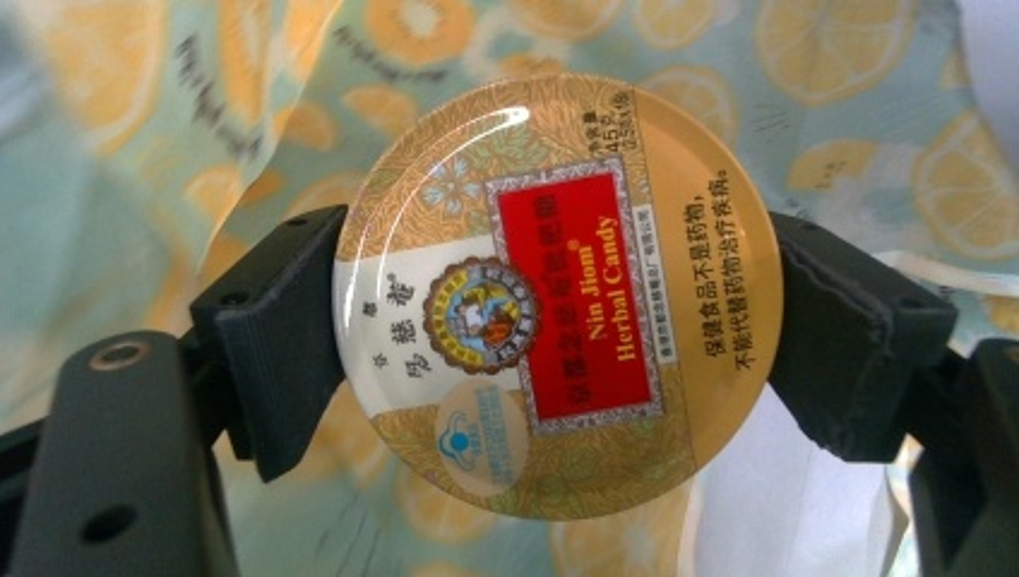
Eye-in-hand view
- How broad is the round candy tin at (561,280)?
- That'd be about 6.5 cm.
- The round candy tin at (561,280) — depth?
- It's roughly 7.4 cm from the lens.
